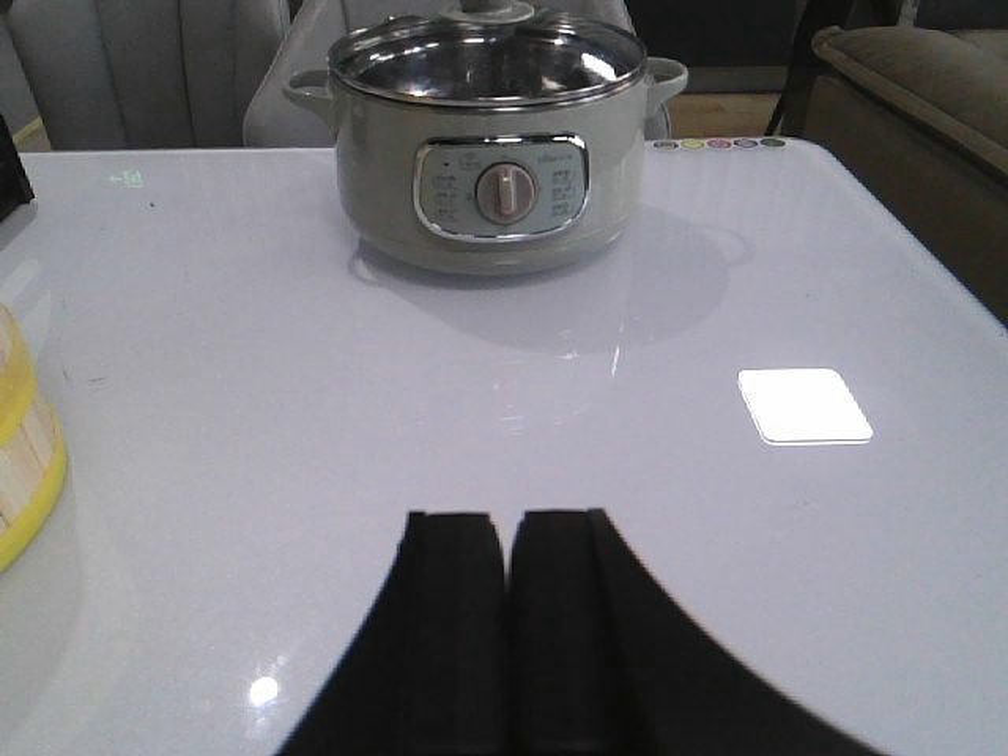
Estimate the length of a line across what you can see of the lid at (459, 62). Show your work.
Real size ~ 23.2 cm
Edges: (331, 69), (644, 52)
Apparent size = sqrt((644 - 331)**2 + (69 - 52)**2) = 313 px
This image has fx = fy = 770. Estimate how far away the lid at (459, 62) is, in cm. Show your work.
Depth = focal length * real size / apparent size = 770 * 23.2 / 313 = 57.1 cm
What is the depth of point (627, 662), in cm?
8.3
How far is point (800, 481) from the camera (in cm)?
41.9
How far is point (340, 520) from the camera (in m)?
0.401
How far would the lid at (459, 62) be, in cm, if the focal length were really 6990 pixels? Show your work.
Depth = focal length * real size / apparent size = 6990 * 23.2 / 313 = 518.1 cm
